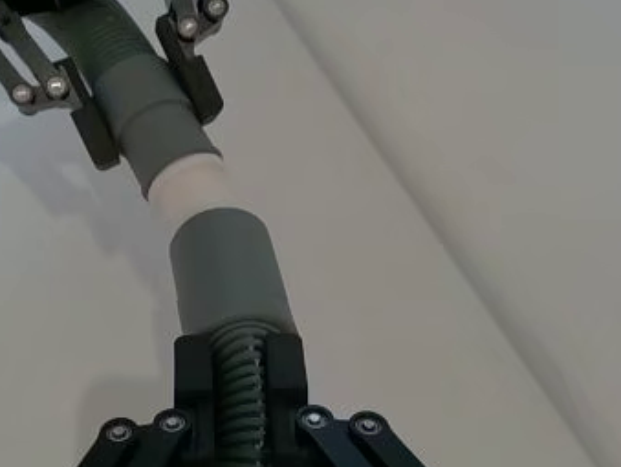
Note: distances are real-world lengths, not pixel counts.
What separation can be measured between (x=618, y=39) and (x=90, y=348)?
29.1cm

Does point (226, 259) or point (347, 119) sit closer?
point (226, 259)

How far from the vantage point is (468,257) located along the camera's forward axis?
1.377 ft

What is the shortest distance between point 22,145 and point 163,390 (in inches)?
5.54

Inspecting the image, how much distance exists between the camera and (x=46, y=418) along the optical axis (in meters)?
0.249

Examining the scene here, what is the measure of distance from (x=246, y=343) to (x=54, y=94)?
97 mm

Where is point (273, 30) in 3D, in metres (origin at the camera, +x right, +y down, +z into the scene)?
(-0.026, -0.136, 0.491)

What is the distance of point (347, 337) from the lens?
338 millimetres

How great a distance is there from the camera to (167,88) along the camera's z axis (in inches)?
8.46

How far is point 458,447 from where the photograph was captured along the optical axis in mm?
325

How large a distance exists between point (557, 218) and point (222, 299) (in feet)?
0.920

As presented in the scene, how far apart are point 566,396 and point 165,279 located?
0.702 feet

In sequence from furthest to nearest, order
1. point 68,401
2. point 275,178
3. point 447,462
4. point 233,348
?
1. point 275,178
2. point 447,462
3. point 68,401
4. point 233,348

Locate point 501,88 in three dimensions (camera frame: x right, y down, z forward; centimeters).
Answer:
(10.6, -8.1, 42.8)

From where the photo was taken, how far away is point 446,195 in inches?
17.61

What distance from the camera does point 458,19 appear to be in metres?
0.445

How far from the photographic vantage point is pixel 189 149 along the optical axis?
20.8 cm

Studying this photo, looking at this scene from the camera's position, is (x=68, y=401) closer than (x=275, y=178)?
Yes

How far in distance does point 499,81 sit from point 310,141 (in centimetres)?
11.1

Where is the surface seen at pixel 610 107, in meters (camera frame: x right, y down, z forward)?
(0.147, -0.062, 0.382)

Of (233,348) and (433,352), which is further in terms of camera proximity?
(433,352)

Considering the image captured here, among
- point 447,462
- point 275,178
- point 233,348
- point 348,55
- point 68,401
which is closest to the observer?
point 233,348

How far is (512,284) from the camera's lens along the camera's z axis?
0.420 metres
